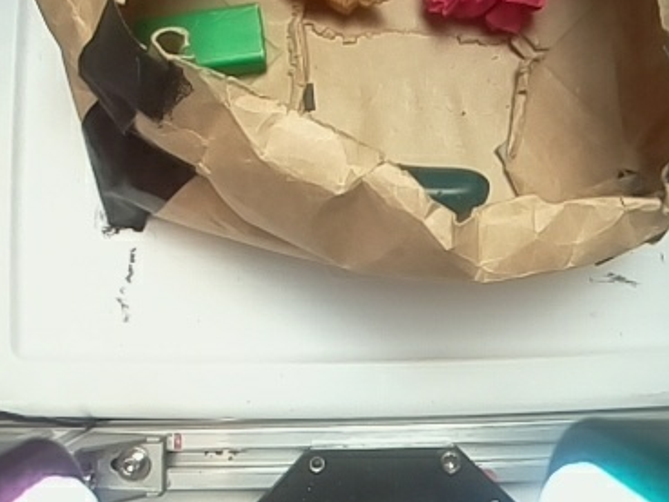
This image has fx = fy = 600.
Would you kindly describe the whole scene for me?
An open, crumpled brown paper container with black tape on its left side sits on a white surface. Inside are a bright green block, a dark green rounded object, and partly visible pink and orange-tan items at the top edge. A metal rail and dark gripper parts run along the bottom of the view.

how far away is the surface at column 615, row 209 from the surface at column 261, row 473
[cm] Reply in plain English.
Measured point to point, the surface at column 261, row 473 and the surface at column 615, row 209 are 20.6 cm apart.

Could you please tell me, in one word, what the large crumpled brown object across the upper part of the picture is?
Bag

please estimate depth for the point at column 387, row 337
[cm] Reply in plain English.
The point at column 387, row 337 appears at a camera distance of 29.4 cm.

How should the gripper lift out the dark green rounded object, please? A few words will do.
Reach in from above and grasp gently.

